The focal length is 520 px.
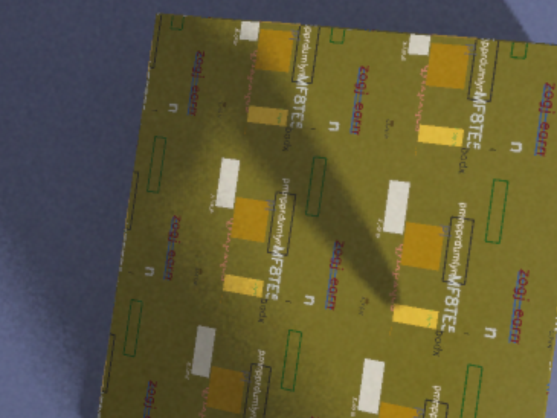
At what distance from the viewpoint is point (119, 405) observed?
0.178 meters

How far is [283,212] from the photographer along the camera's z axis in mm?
163

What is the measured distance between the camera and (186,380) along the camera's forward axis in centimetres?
17.2

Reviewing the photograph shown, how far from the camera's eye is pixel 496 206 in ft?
0.474

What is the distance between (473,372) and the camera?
0.479ft

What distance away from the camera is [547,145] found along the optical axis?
141 mm

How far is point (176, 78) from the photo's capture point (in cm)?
17.4

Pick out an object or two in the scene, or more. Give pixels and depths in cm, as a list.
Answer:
- box (336, 287): 15.8 cm

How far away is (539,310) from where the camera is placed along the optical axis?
0.463 ft
